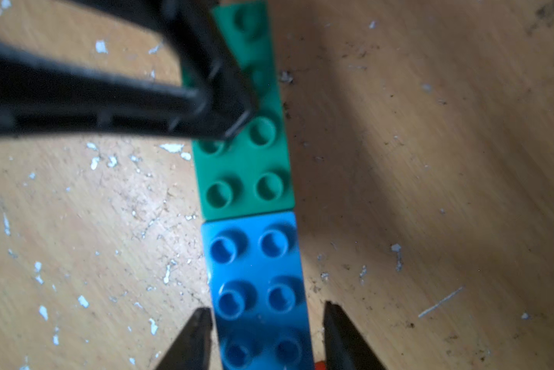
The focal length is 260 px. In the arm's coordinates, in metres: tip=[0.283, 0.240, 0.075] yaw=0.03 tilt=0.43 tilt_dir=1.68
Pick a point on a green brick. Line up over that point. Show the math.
Green brick: at (244, 178)
Spot straight below the gripper: (261, 321)
Error right in the image: about -0.006 m
Error up in the image: about 0.049 m
Image right, in the arm's axes = (cos(yaw), sin(yaw)) = (cos(0.03), sin(0.03)) = (1.000, 0.030)
Image up, in the arm's axes = (-sin(yaw), cos(yaw)) = (-0.030, 1.000)
Move = error right * image right + error up * image up = -0.006 * (1.000, 0.030) + 0.049 * (-0.030, 1.000) = (-0.007, 0.049) m
New position = tip + move = (0.283, 0.240) + (-0.007, 0.049) = (0.276, 0.289) m
Distance to move = sqrt((-0.007)^2 + 0.049^2) = 0.049 m
Lined up before the move (within 0.02 m)? 0.049 >= 0.02, so no
